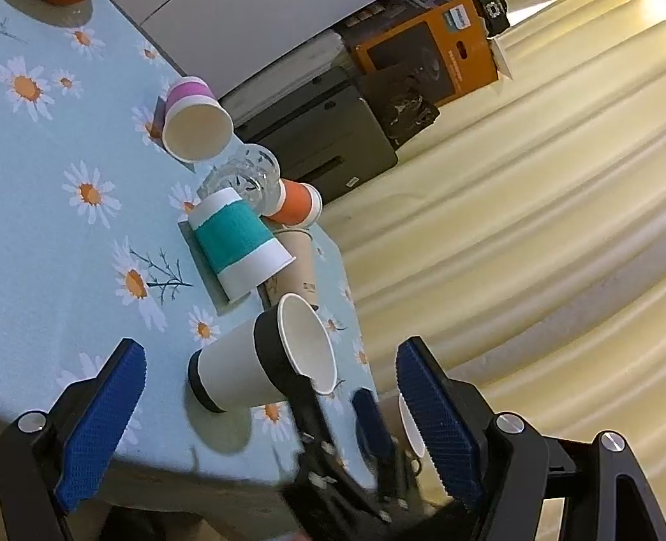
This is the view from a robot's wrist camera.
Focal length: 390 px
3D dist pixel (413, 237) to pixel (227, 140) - 1.03 m.
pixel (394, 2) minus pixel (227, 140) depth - 0.97 m.
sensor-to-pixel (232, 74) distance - 1.53 m.
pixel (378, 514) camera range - 0.18 m.
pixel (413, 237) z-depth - 1.35 m.
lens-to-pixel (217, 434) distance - 0.27 m.
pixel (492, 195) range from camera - 1.27 m.
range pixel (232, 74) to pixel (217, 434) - 1.63 m.
